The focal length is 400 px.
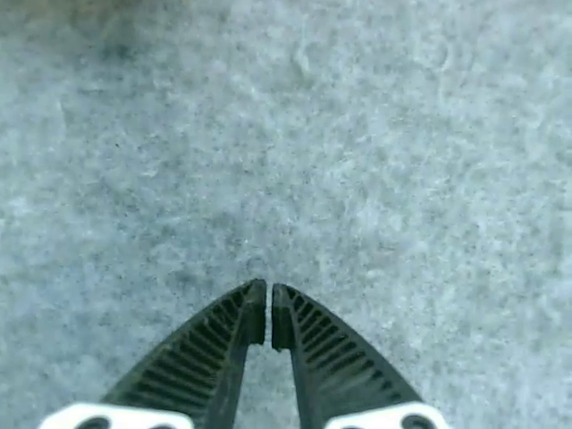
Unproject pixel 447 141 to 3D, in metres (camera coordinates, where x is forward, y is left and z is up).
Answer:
(0.142, -0.053, 0.026)

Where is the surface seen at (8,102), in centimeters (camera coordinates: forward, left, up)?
(14.8, 10.6, 4.1)

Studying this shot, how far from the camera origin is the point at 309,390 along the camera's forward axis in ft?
0.269

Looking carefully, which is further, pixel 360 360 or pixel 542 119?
pixel 542 119

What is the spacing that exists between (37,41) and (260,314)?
0.133 meters

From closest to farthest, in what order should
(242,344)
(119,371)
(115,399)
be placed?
(115,399)
(242,344)
(119,371)

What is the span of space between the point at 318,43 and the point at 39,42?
0.104m

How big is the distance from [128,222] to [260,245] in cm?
4.7

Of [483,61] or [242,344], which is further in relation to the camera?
[483,61]

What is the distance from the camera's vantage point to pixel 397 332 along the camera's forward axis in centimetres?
13.3

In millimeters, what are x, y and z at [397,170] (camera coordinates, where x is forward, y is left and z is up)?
(141, -35, 16)

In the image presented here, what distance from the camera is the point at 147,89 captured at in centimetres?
14.7

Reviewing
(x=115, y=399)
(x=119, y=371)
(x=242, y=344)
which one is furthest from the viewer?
(x=119, y=371)

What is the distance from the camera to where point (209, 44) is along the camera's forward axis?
0.490ft

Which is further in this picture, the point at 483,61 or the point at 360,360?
the point at 483,61

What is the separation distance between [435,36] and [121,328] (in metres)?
0.151

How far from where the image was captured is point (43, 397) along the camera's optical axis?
0.132m

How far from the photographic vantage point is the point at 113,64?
14.9 centimetres

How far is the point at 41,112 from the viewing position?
14.7 cm

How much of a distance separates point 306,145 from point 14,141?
0.105m

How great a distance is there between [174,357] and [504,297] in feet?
0.345

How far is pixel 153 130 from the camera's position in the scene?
0.145 metres

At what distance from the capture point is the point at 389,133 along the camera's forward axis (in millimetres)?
143
